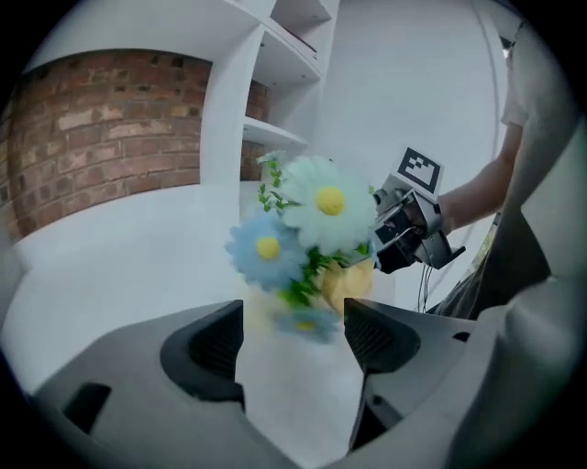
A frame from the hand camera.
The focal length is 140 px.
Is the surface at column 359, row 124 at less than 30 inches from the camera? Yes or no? yes
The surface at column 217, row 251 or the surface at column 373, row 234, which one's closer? the surface at column 373, row 234
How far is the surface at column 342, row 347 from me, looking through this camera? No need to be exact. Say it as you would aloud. six inches
